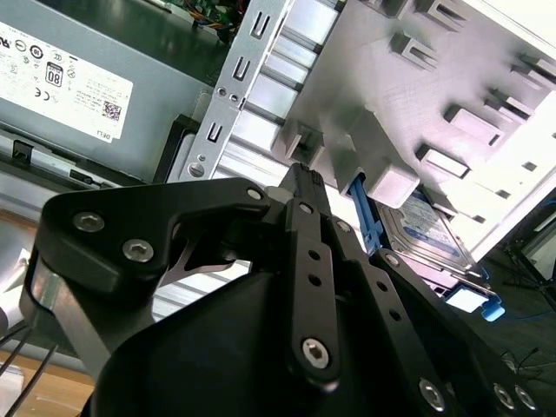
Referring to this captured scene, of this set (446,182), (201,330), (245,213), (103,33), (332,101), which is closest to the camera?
(201,330)

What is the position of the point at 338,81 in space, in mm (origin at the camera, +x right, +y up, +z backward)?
(59, 122, -333)

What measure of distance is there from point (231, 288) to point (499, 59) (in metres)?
0.355

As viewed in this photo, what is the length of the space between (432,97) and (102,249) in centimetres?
34.7

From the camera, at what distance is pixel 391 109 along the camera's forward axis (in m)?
0.345

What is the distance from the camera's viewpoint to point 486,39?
1.007 ft

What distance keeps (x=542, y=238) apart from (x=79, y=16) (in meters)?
1.564

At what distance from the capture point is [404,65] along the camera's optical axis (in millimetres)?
323

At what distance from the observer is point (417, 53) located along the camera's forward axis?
0.999ft

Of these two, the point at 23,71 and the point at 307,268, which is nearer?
the point at 307,268

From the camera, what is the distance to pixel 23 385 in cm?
80.3

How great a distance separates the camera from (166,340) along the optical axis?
0.203 ft

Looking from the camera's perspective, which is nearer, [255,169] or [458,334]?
[458,334]

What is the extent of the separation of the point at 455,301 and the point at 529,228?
1.308m

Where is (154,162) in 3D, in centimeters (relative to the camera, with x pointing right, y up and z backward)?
(-7.8, 2.8, -21.6)

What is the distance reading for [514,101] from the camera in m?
0.312

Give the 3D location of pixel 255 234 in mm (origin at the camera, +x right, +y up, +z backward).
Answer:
(-7, -9, -112)

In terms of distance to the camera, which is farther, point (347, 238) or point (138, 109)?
point (138, 109)

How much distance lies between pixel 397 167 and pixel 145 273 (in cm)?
19.6

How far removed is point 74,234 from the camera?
0.070 m

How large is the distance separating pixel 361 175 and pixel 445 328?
263mm

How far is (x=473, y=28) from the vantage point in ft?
0.993

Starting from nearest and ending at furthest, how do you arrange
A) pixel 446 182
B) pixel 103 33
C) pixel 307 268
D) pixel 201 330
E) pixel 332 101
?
pixel 201 330
pixel 307 268
pixel 103 33
pixel 332 101
pixel 446 182
